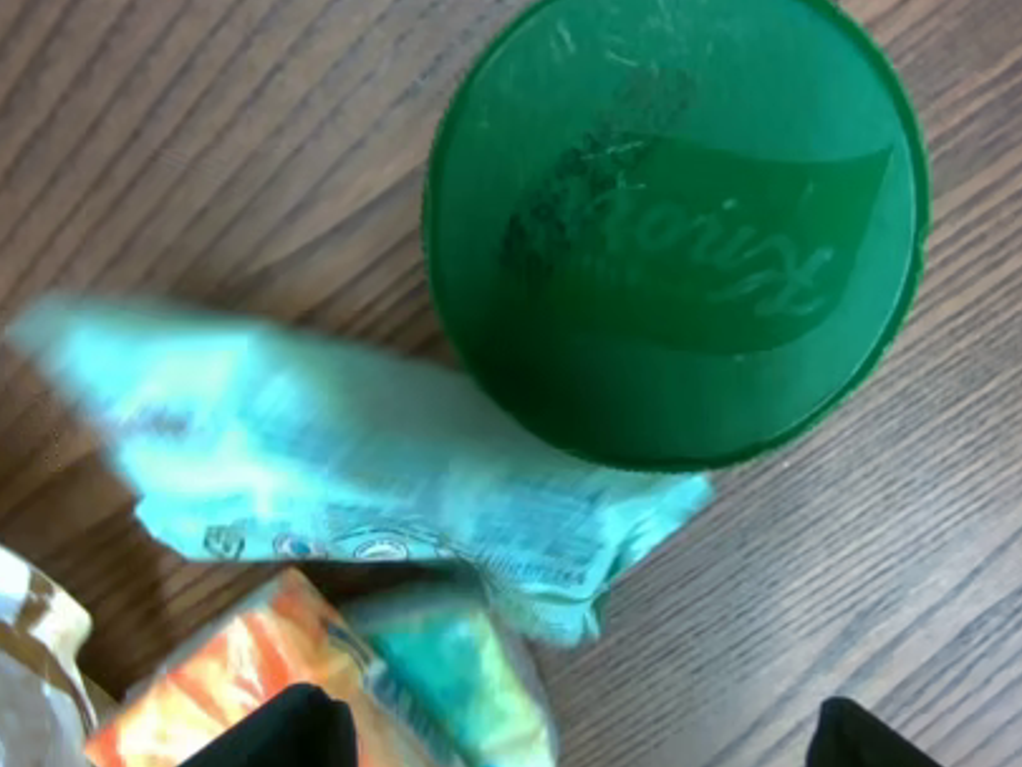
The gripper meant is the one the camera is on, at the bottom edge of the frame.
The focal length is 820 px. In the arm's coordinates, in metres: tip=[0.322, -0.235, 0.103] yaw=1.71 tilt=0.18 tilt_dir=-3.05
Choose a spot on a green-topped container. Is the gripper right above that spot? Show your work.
Green-topped container: pixel (680, 185)
Spot straight below the gripper: (567, 489)
Error right in the picture ~ 0.015 m
Error up in the picture ~ 0.062 m
Picture right, in the arm's axes = (cos(yaw), sin(yaw)) = (cos(1.71), sin(1.71)) = (-0.139, 0.990)
Picture up, in the arm's axes = (-sin(yaw), cos(yaw)) = (-0.990, -0.139)
Move = error right * picture right + error up * picture up = 0.015 * (-0.139, 0.990) + 0.062 * (-0.990, -0.139) = (-0.063, 0.006) m
New position = tip + move = (0.322, -0.235) + (-0.063, 0.006) = (0.259, -0.229) m
Distance to move = sqrt((-0.063)**2 + 0.006**2) = 0.063 m
Lined up (within 0.02 m)? 0.063 >= 0.02, so no
